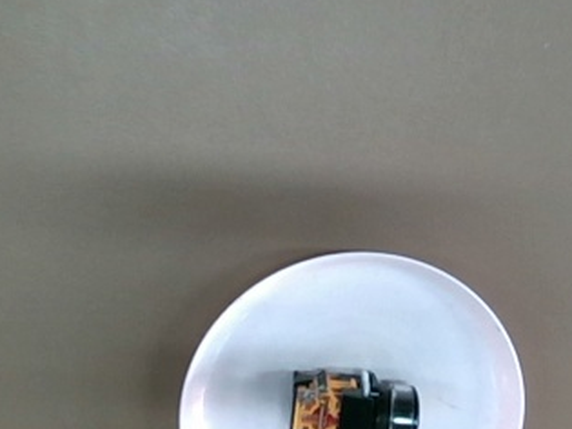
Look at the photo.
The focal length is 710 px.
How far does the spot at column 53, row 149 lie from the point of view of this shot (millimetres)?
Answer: 350
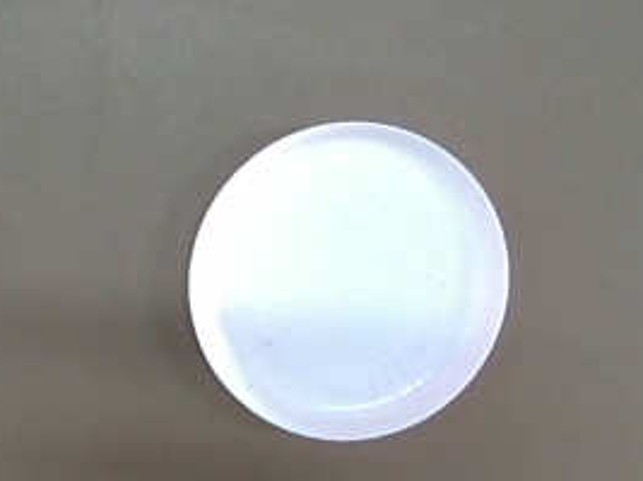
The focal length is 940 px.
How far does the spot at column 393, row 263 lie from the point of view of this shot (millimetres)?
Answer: 556
